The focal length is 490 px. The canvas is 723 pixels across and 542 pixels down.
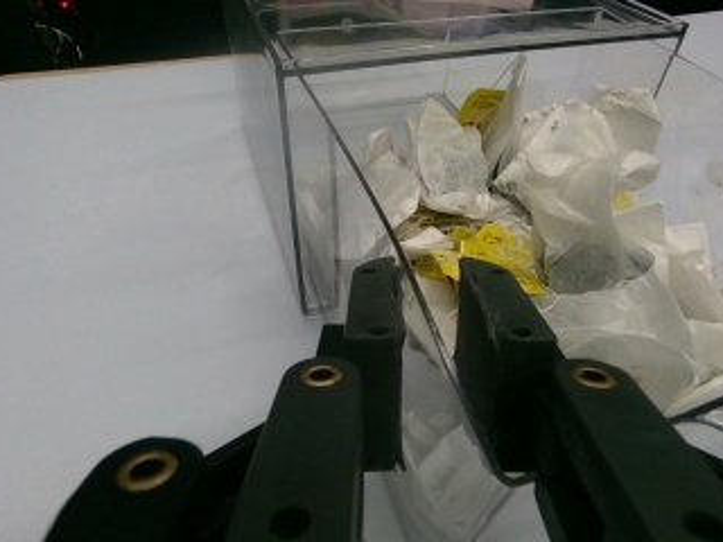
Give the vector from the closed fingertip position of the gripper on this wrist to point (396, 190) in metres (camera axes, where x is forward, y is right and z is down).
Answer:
(0.068, -0.001, -0.037)

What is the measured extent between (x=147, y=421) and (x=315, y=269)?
0.085 meters

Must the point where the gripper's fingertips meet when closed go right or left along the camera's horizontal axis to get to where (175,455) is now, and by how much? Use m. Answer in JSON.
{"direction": "left", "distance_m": 0.037}

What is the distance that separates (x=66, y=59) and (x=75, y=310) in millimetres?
1638

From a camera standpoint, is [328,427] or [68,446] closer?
[328,427]

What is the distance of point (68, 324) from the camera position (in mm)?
219

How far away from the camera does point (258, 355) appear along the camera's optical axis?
0.208 metres

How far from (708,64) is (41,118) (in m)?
0.569

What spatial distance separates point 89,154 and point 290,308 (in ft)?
0.622

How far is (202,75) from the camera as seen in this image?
40.4 cm

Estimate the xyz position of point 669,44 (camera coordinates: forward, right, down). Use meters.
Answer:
(0.180, 0.117, -0.086)

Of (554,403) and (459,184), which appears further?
(459,184)

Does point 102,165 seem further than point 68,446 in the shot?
Yes

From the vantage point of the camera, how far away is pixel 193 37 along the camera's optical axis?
1.669 meters

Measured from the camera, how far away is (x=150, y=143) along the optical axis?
1.071 ft

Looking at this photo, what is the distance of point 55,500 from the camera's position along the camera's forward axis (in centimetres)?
16.6

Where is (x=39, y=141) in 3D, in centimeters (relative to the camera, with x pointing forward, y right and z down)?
(32.7, -21.0, -8.5)

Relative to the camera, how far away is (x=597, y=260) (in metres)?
0.149

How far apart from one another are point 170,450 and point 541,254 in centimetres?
13.8

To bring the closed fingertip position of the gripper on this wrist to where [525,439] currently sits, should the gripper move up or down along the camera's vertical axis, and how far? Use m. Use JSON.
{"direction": "down", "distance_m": 0.019}

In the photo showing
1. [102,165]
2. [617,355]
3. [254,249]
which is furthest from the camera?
[102,165]

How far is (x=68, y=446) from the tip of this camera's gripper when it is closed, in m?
0.147

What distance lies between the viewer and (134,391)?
19.5 centimetres

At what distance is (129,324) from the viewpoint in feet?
0.720

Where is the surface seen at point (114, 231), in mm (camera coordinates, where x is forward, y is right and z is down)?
(264, -131, -21)

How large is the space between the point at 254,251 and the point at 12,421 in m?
0.121

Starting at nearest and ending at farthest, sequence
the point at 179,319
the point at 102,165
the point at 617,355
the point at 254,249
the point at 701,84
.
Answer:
the point at 617,355 < the point at 701,84 < the point at 179,319 < the point at 254,249 < the point at 102,165
